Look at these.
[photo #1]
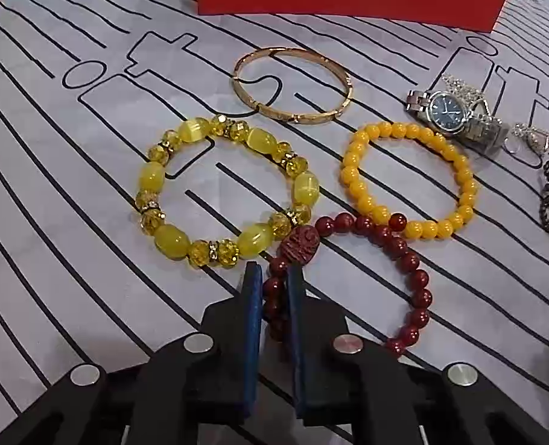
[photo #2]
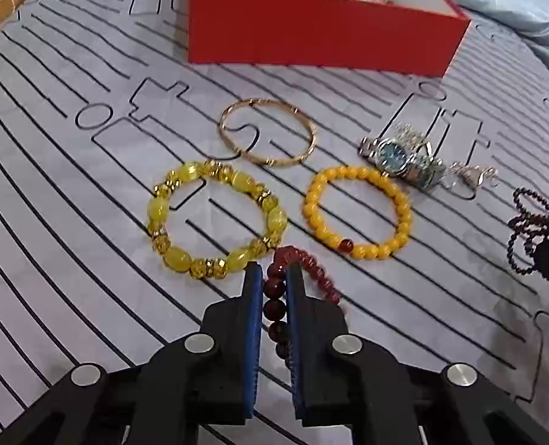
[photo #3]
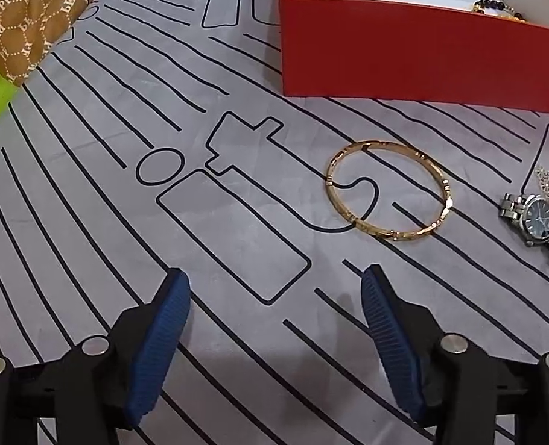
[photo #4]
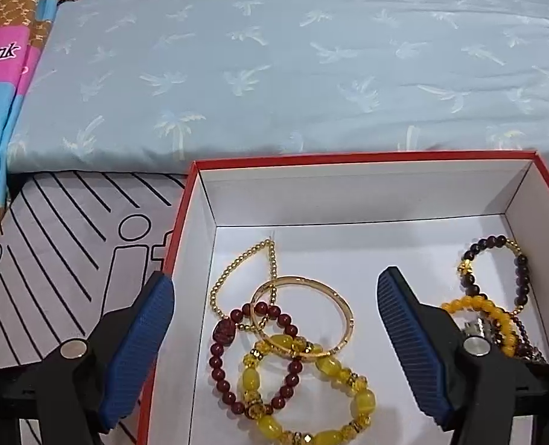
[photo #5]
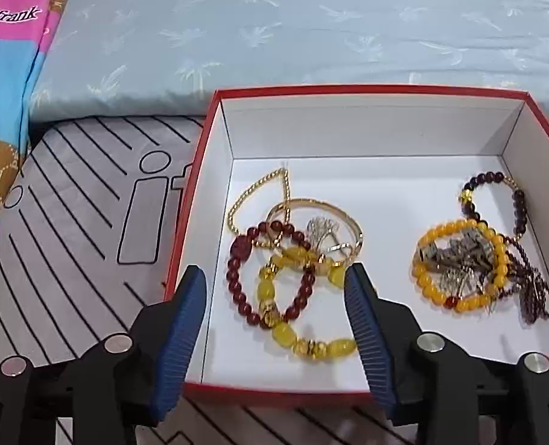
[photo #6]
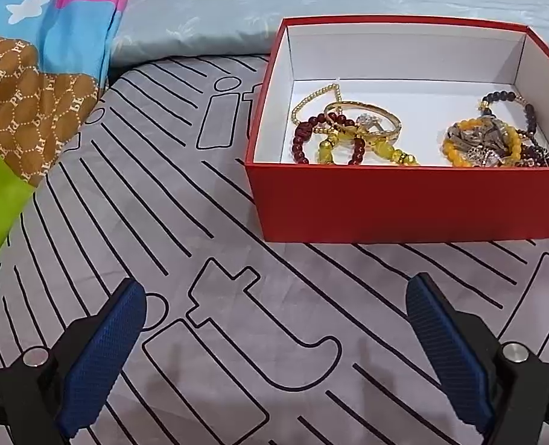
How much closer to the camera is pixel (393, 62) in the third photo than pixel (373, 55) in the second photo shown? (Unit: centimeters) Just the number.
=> 8.7
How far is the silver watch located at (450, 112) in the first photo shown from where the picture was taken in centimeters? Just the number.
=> 17.1
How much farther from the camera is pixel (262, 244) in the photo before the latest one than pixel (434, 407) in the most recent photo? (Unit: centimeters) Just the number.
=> 7.7
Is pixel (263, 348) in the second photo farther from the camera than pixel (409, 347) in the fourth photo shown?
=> Yes
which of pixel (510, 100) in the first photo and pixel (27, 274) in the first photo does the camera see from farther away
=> pixel (510, 100) in the first photo
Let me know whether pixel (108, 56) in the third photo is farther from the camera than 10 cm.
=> Yes
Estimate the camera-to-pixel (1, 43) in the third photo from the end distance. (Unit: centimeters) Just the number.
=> 34.4
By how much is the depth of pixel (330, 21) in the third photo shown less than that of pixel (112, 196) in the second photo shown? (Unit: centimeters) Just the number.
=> 3.0
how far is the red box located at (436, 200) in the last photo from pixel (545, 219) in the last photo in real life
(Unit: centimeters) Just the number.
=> 7.9
